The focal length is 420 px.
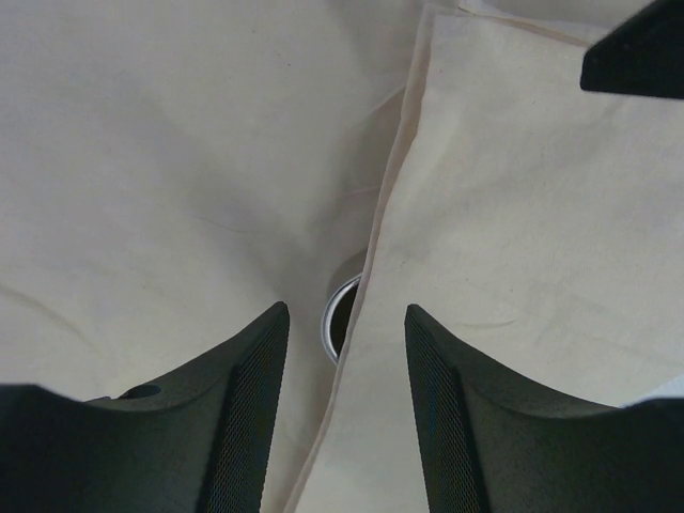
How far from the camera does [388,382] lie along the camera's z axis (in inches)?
8.98

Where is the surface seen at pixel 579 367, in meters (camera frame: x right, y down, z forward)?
(0.128, 0.060, 0.229)

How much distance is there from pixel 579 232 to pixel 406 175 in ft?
0.295

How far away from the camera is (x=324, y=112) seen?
0.213 m

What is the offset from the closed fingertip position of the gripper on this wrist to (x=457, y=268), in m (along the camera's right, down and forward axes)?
(0.055, -0.016, 0.057)

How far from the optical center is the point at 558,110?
0.617 feet

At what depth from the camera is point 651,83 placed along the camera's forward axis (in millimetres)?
109

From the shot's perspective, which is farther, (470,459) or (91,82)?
(91,82)

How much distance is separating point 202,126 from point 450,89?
120 millimetres

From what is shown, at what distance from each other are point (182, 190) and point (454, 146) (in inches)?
5.41

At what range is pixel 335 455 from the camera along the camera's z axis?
25.5 cm

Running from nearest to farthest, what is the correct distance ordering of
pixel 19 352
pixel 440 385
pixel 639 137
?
pixel 440 385
pixel 639 137
pixel 19 352

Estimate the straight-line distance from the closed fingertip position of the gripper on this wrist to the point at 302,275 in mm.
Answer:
93

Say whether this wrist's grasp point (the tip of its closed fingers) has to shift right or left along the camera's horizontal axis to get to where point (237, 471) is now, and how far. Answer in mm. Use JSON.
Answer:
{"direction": "left", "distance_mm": 22}

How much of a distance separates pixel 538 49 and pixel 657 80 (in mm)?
86

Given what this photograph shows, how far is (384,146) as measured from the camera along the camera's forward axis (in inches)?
8.78

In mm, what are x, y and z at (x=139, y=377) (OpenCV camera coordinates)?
(-123, 69, 243)

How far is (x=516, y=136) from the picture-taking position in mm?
190

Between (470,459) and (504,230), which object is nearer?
(470,459)

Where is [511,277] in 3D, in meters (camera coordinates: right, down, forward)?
(0.081, 0.009, 0.208)

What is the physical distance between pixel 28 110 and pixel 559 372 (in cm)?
30.1

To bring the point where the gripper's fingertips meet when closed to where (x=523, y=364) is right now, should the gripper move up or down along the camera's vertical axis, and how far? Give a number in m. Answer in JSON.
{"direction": "down", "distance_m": 0.038}

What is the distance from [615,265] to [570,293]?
0.025 m

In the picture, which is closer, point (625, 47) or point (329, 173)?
point (625, 47)

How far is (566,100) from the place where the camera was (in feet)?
0.614

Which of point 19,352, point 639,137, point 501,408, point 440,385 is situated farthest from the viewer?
point 19,352

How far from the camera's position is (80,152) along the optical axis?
0.661ft
